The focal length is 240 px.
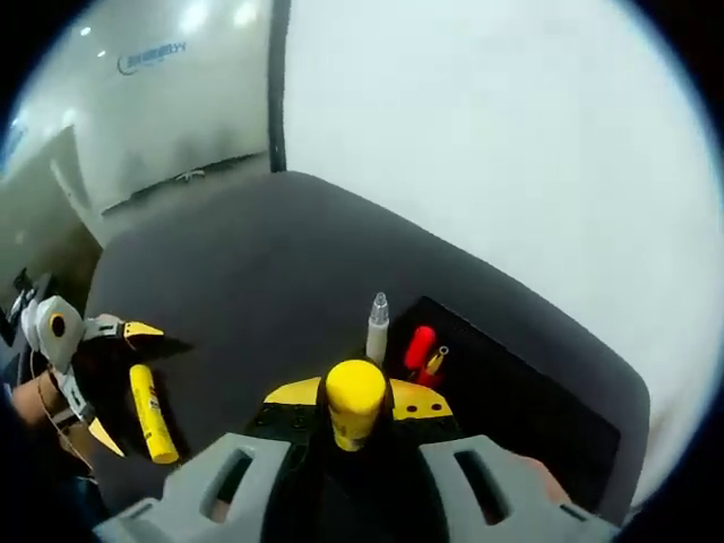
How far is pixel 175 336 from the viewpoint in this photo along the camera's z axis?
231mm

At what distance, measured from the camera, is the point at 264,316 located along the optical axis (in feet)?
0.913

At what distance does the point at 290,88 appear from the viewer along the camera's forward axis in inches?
23.76

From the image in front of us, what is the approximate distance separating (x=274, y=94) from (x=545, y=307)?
966 mm

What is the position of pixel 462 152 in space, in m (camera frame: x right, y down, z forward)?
(0.177, -0.206, 0.350)

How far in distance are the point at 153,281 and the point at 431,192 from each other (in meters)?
0.542

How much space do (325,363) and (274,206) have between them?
0.425 meters

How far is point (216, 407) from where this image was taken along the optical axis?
17.6cm

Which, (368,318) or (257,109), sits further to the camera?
(257,109)

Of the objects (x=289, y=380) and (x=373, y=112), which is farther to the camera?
(x=373, y=112)

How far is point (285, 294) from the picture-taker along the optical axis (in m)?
0.311

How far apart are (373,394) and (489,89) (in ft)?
1.395

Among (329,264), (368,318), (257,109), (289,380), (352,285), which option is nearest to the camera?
(289,380)

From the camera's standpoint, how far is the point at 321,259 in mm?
378

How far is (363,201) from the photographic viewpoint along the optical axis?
1.881ft

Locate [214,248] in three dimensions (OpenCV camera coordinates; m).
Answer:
(-0.269, -0.043, 0.388)

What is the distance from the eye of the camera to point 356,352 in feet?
0.812
